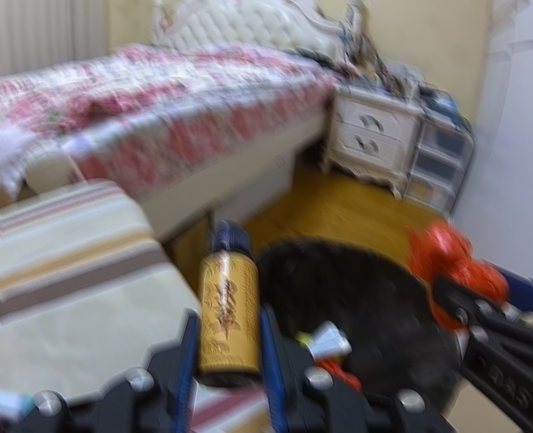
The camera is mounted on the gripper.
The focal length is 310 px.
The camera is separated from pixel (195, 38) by 2.3 m.
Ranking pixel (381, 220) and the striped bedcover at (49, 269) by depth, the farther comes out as pixel (381, 220).
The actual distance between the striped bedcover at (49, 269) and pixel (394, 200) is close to 1.8 m.
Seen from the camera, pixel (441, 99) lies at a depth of 1.4 m.
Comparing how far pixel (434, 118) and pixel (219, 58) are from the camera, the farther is pixel (219, 58).
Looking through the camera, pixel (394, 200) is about 1.7 m away.
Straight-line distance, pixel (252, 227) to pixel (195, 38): 1.9 m.
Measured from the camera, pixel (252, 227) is 1.3 m away.
